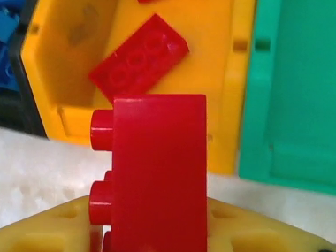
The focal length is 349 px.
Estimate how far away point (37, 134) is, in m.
0.232
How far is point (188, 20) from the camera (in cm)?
25.6
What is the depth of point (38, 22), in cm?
19.9
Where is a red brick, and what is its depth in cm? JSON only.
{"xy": [161, 160], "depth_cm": 6.9}
